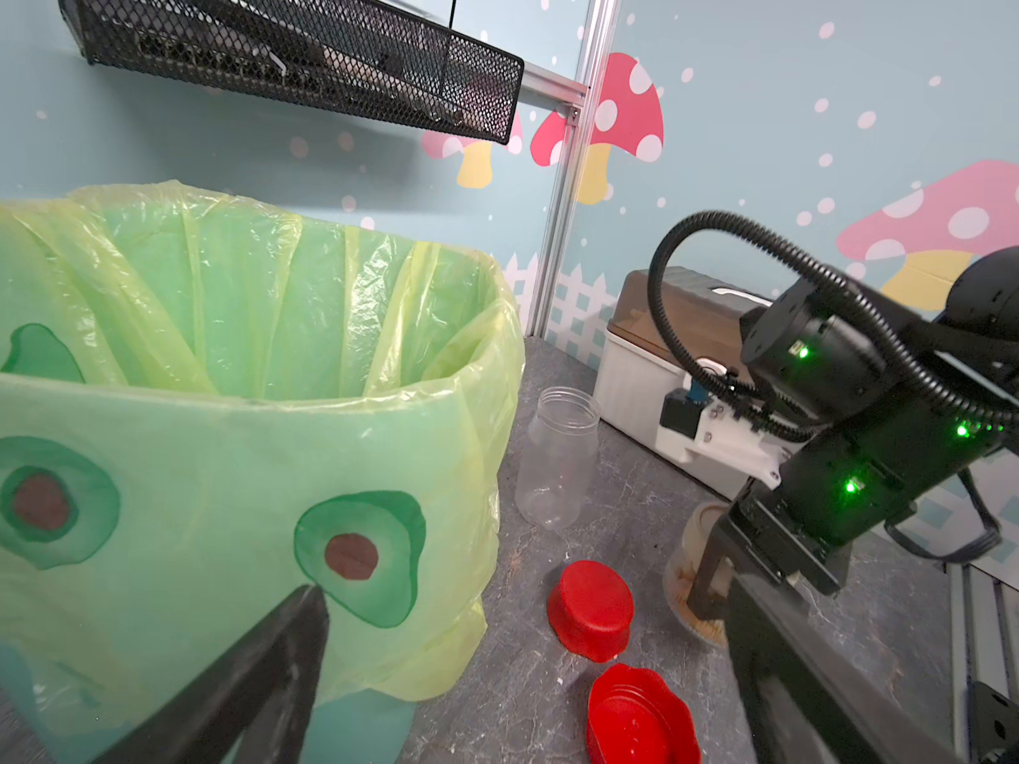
the red lid at (589, 598) breadth (metres): 0.07
